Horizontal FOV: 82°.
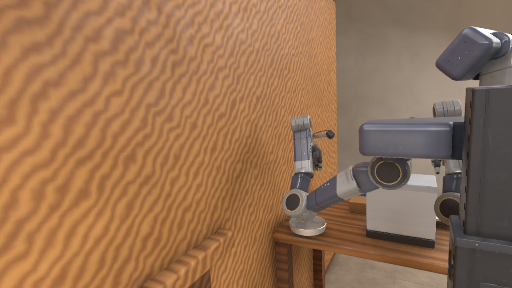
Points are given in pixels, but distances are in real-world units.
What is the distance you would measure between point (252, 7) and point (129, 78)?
0.643 m

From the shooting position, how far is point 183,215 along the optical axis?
0.805 m

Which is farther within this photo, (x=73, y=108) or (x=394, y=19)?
(x=394, y=19)

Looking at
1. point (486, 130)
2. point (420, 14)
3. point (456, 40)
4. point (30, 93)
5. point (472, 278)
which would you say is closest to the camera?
point (30, 93)

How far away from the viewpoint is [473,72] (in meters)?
0.629

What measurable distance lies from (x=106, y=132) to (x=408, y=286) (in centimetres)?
214.5

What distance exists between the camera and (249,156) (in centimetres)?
111.5

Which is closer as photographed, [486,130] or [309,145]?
[486,130]

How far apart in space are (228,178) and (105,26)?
572 mm

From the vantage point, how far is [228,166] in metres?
0.992

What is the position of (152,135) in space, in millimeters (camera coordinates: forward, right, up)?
(703, -244, 20)

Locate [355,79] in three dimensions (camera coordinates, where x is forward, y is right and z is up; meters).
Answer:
(3.906, 1.306, 0.847)

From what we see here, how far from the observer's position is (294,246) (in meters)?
1.567

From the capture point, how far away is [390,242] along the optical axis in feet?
3.811

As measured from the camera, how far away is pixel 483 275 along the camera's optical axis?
21.12 inches

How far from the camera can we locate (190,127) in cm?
82.0

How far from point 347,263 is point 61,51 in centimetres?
231.8

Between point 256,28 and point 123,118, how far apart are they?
27.34 inches

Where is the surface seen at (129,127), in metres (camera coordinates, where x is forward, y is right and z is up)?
(0.646, -0.275, 0.036)

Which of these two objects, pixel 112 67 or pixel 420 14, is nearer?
pixel 112 67

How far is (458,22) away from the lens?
329.6 centimetres

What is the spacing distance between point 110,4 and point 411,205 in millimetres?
1129

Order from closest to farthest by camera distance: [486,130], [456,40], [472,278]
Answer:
1. [486,130]
2. [472,278]
3. [456,40]
